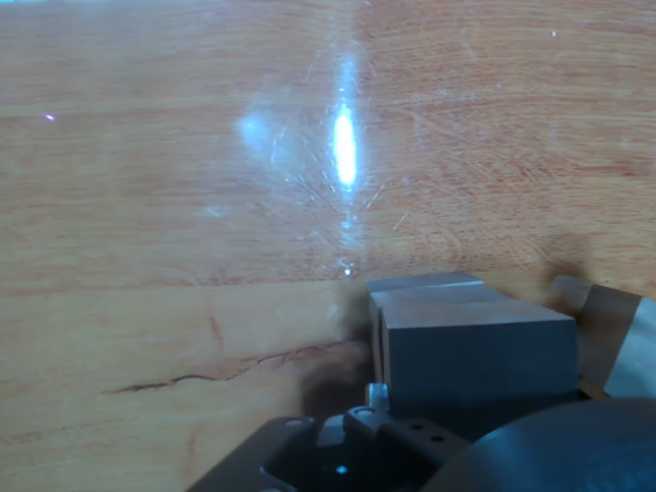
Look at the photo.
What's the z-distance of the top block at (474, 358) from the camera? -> 6.7 in.
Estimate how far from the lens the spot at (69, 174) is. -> 14.4 in.
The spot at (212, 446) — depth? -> 14.7 in.
